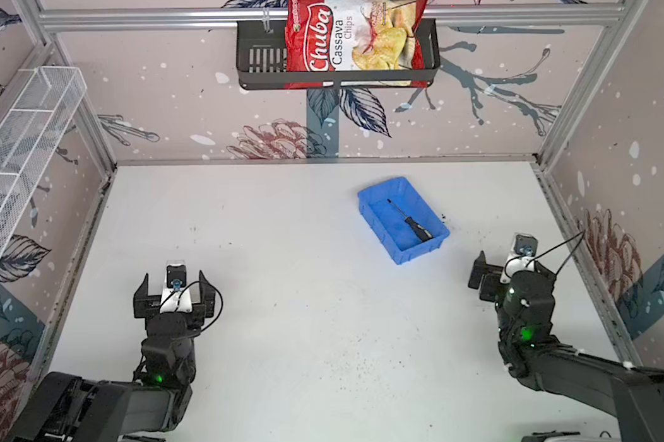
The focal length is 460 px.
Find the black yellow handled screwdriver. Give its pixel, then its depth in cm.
(423, 234), 105.3 cm
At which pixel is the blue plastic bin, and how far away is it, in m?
(385, 206), 1.126 m
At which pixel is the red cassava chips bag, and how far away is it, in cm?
(323, 32), 89.1 cm
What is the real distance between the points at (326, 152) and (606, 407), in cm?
87.4
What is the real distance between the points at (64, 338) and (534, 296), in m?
0.87
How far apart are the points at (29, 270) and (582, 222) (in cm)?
126.0
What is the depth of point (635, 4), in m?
0.91
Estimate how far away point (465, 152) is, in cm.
127.0
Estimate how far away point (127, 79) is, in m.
1.09
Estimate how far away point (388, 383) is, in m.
0.86
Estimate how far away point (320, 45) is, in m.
0.89
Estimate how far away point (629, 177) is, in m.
0.94
